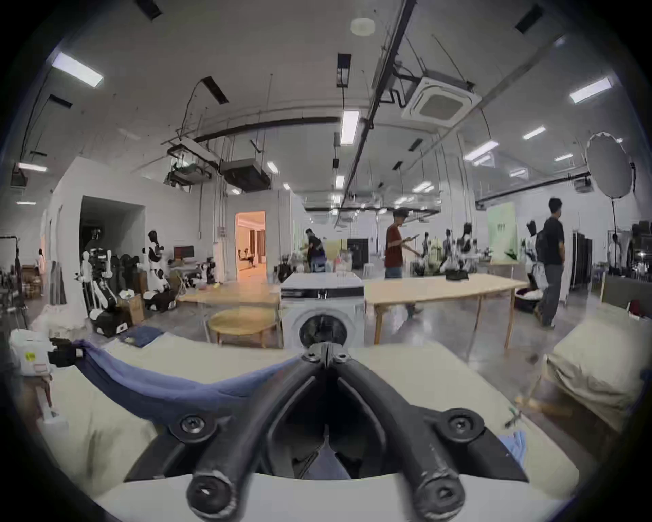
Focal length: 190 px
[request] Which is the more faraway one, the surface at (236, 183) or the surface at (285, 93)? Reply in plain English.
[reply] The surface at (236, 183), by depth.
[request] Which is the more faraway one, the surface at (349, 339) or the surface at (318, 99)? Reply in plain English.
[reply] The surface at (318, 99), by depth.
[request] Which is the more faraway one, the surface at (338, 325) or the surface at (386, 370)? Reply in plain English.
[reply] The surface at (338, 325), by depth.
